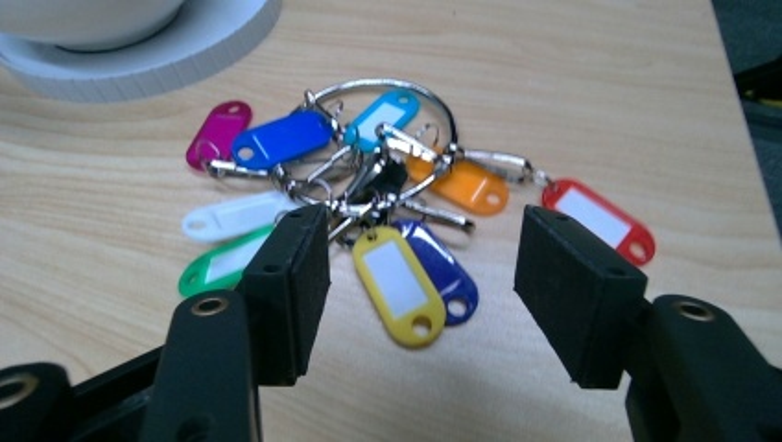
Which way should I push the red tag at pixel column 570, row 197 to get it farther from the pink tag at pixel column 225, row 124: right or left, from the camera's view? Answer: right
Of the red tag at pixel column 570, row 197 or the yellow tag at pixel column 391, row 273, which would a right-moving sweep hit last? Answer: the red tag
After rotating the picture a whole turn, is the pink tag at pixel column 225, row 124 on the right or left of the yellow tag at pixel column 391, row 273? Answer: left
